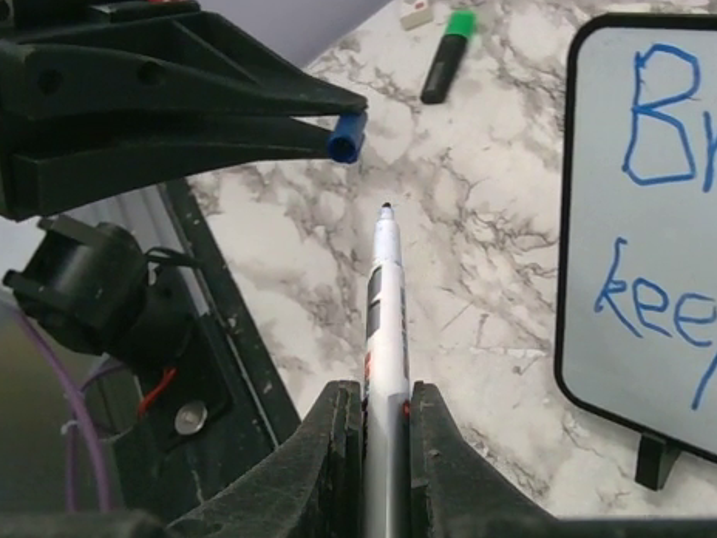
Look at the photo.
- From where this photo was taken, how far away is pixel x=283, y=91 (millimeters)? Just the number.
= 261
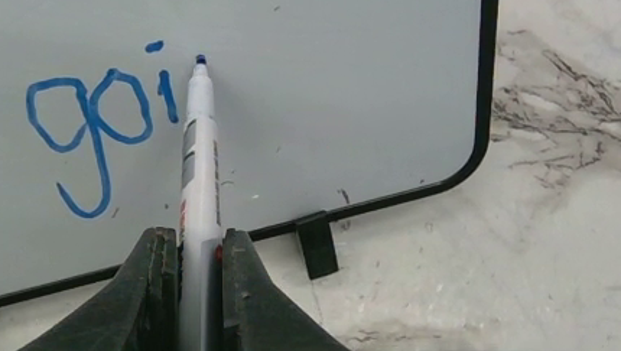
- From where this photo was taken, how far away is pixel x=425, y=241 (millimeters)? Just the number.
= 285
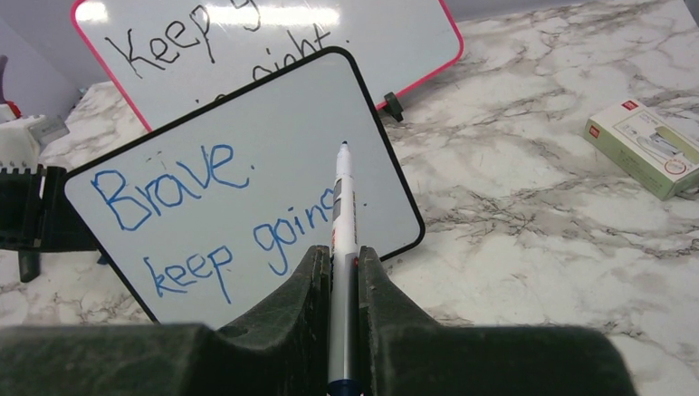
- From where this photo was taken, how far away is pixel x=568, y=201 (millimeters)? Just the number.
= 411
